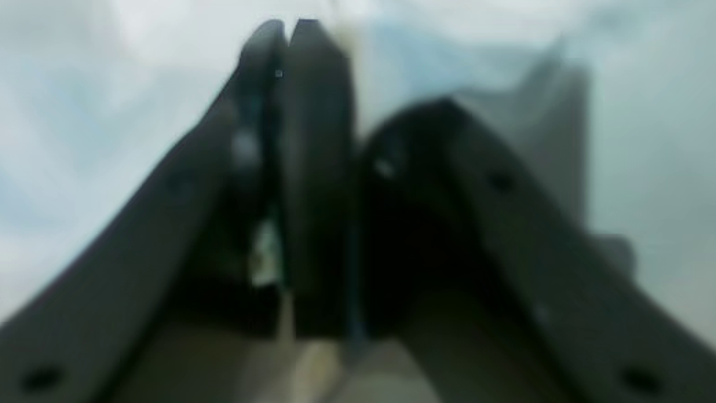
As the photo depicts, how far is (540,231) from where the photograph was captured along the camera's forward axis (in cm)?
7.9

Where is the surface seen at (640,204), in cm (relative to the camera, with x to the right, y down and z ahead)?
(5.4, 0.0, 14.3)

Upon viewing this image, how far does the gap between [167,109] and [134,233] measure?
79 mm

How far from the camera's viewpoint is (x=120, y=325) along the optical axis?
0.068m

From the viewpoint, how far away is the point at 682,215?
14.2 centimetres

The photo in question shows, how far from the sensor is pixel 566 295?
0.070 meters

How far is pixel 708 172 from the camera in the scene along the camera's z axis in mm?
140

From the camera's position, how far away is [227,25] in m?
0.148

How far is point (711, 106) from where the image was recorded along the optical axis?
0.137 metres

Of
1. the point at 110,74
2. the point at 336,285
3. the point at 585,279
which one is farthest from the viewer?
the point at 110,74

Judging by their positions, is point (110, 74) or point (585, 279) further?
point (110, 74)

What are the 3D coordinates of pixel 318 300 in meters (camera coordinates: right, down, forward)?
(-0.005, 0.012, 0.098)

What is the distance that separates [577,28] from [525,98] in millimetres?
16

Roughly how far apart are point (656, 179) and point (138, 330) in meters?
0.107

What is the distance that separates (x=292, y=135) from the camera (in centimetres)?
9.5

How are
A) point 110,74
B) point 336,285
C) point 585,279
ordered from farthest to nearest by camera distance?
point 110,74
point 336,285
point 585,279

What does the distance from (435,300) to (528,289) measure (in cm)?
2.1

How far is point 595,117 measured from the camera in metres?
0.139

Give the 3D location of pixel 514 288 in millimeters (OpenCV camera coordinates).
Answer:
(14, 8, 70)

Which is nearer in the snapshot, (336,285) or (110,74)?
(336,285)

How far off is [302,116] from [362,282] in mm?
23

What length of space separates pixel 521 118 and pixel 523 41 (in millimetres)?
14
